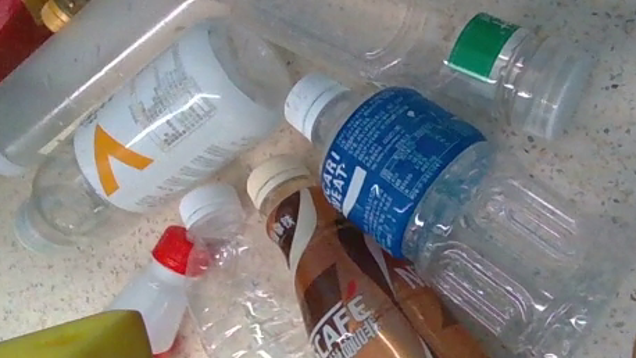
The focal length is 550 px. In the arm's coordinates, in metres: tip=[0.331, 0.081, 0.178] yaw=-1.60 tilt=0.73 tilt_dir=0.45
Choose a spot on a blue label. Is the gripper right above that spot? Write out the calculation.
Blue label: at (395, 158)
Going straight down, the gripper lands at: (508, 283)
Gap right in the image ≈ -0.041 m
Gap up in the image ≈ 0.046 m
Image right, in the arm's axes = (cos(yaw), sin(yaw)) = (cos(-1.60), sin(-1.60)) = (-0.029, -1.000)
Image up, in the arm's axes = (-sin(yaw), cos(yaw)) = (1.000, -0.029)
Move = gap right * image right + gap up * image up = -0.041 * (-0.029, -1.000) + 0.046 * (1.000, -0.029) = (0.047, 0.040) m
Goal = tip + move = (0.331, 0.081) + (0.047, 0.040) = (0.378, 0.121) m
Distance to move = sqrt(0.047^2 + 0.040^2) = 0.062 m
Lined up (within 0.02 m)? 0.062 >= 0.02, so no
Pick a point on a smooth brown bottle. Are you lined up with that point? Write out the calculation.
Smooth brown bottle: at (381, 353)
Going straight down, the gripper lands at: (508, 283)
Gap right in the image ≈ -0.050 m
Gap up in the image ≈ -0.027 m
Image right, in the arm's axes = (cos(yaw), sin(yaw)) = (cos(-1.60), sin(-1.60)) = (-0.029, -1.000)
Image up, in the arm's axes = (-sin(yaw), cos(yaw)) = (1.000, -0.029)
Move = gap right * image right + gap up * image up = -0.050 * (-0.029, -1.000) + (-0.027) * (1.000, -0.029) = (-0.026, 0.051) m
Goal = tip + move = (0.331, 0.081) + (-0.026, 0.051) = (0.305, 0.132) m
Distance to move = sqrt((-0.026)^2 + 0.051^2) = 0.057 m
Lined up (within 0.02 m)? 0.057 >= 0.02, so no
